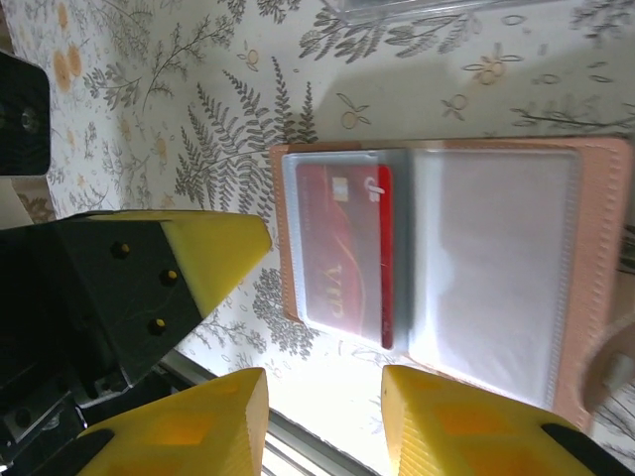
In this image, the red credit card at pixel (344,200) sits on the gripper's right.
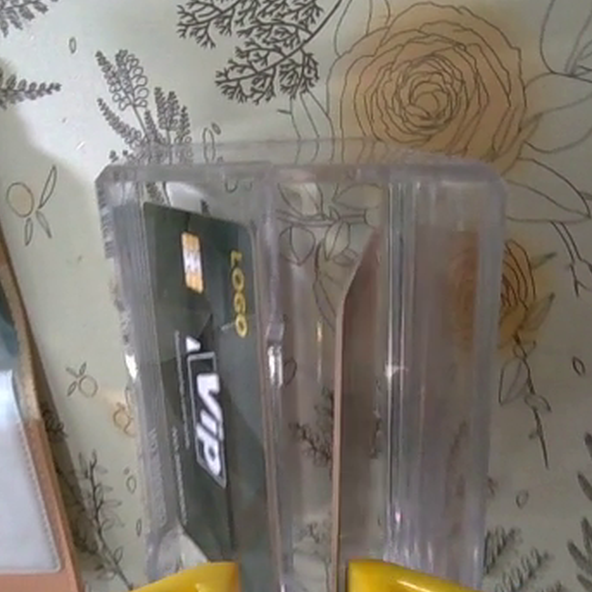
In this image, the black card at pixel (223,468) sits on the gripper's left.
